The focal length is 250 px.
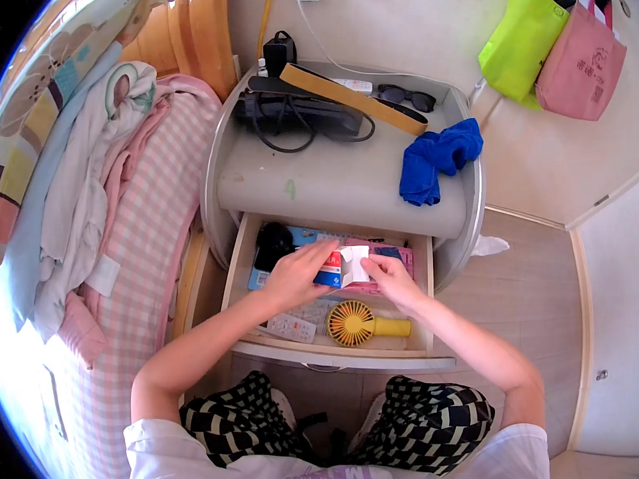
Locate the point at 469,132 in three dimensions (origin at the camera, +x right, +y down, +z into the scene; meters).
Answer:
(0.271, -0.201, 0.371)

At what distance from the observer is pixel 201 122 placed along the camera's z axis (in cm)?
44.4

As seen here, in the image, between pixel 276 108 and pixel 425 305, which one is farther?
pixel 276 108

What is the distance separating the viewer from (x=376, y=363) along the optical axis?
35.2 centimetres

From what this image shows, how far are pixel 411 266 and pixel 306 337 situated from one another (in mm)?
289

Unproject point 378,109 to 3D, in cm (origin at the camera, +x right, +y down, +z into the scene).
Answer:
(9.9, -22.9, 38.8)

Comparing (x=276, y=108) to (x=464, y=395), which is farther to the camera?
(x=276, y=108)

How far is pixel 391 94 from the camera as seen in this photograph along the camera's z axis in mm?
514

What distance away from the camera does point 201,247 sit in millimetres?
502

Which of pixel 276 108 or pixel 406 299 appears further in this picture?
pixel 276 108

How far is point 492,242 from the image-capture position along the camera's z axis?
27.65 inches

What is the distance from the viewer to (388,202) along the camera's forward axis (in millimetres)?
412

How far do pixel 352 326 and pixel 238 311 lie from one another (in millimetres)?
245

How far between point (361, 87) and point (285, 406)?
863mm

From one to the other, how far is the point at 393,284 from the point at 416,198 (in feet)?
0.464

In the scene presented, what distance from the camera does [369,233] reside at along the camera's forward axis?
61.3cm

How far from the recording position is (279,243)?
598 mm

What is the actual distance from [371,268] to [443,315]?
13.5 cm

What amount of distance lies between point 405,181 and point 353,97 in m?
0.171

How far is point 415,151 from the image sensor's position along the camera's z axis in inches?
16.02

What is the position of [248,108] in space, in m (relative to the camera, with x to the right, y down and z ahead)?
(-0.125, -0.220, 0.372)
